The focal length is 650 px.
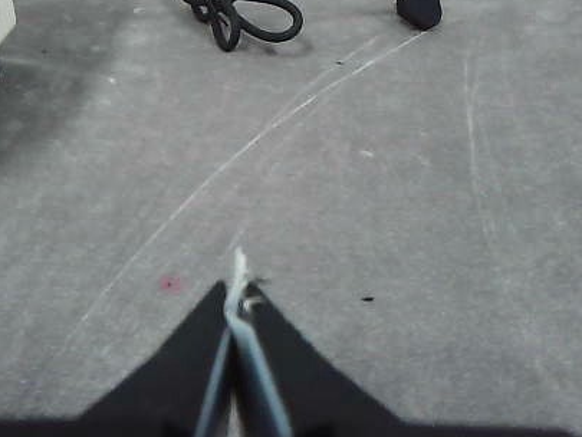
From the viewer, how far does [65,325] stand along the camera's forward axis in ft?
0.875

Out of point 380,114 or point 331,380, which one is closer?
point 331,380

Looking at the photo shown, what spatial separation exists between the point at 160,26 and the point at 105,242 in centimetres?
27.0

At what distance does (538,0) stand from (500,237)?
36.2cm

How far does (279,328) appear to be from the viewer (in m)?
0.107

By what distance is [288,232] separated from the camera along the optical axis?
324 mm

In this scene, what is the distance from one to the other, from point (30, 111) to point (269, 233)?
0.619ft

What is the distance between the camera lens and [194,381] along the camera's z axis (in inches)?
3.47

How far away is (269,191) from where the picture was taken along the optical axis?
1.147 ft

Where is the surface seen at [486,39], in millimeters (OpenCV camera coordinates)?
(156, -144, 528)

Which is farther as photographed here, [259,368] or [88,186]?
[88,186]

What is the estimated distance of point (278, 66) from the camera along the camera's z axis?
0.471 meters

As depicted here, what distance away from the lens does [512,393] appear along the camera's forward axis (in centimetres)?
26.1

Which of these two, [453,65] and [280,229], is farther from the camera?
[453,65]

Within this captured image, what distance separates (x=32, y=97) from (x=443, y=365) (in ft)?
1.001

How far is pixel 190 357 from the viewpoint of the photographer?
95 millimetres

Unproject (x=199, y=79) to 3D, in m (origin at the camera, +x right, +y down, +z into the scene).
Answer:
(-0.065, -0.098, 0.449)

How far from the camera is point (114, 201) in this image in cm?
33.3

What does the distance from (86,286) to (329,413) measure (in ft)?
0.732

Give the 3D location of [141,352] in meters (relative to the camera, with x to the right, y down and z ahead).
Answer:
(-0.060, 0.054, 0.260)

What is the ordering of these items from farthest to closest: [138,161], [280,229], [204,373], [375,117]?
1. [375,117]
2. [138,161]
3. [280,229]
4. [204,373]

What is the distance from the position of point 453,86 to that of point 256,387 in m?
0.398

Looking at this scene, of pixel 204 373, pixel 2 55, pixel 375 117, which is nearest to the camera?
pixel 204 373
